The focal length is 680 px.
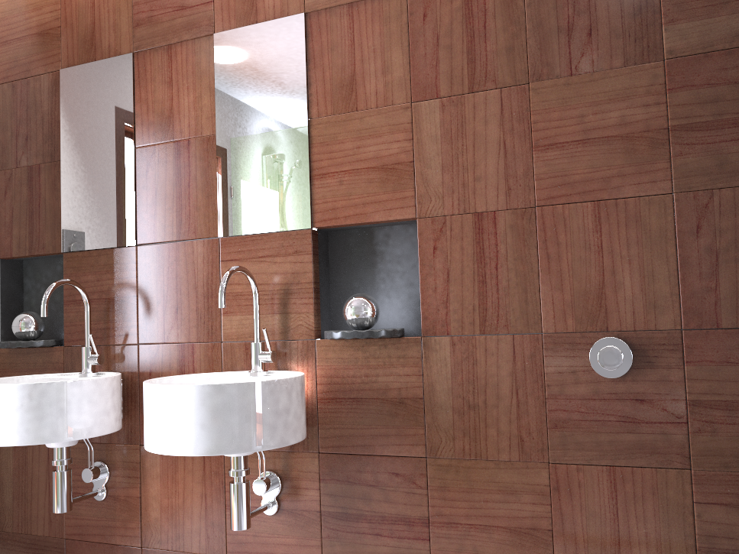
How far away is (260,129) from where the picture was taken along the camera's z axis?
79.6 inches

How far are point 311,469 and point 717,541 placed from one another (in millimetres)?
1023

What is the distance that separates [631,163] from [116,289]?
62.8 inches

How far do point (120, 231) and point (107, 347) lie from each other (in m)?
0.38

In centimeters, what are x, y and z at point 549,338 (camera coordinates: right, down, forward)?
(45, 15, 167)

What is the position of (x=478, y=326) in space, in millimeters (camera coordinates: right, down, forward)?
(280, 128, 1748)

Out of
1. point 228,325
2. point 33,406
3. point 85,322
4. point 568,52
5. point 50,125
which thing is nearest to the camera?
point 568,52

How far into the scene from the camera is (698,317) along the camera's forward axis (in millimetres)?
1545

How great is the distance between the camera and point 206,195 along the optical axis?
6.85 feet

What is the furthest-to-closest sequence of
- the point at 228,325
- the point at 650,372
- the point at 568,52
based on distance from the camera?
the point at 228,325, the point at 568,52, the point at 650,372

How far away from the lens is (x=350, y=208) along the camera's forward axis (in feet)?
6.25

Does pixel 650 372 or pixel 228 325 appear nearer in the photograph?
pixel 650 372

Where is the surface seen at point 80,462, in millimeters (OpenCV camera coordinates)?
(-951, 612, 2227)

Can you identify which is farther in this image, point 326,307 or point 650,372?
point 326,307

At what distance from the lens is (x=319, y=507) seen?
6.22 feet

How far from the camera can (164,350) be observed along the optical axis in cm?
212

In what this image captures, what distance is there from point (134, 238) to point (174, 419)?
804 millimetres

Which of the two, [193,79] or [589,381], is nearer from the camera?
[589,381]

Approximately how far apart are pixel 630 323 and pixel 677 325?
0.10 meters

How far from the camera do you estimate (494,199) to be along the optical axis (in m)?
1.75

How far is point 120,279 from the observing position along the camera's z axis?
7.22 ft

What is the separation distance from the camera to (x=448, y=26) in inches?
71.6

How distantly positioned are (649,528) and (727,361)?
424 mm
